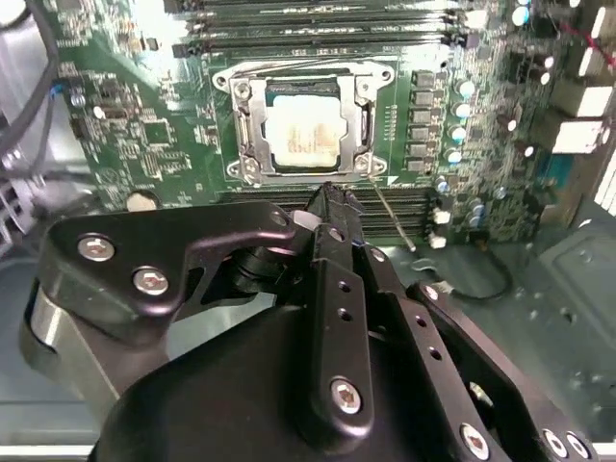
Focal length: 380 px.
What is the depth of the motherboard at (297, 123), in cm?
21.6
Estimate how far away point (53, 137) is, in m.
0.252
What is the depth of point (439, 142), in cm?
23.5
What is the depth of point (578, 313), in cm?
19.1
